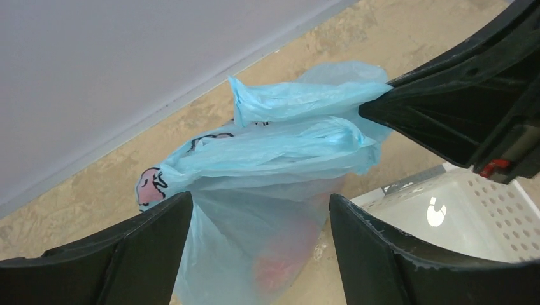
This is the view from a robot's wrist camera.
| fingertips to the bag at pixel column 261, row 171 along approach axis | 3.3 centimeters. |
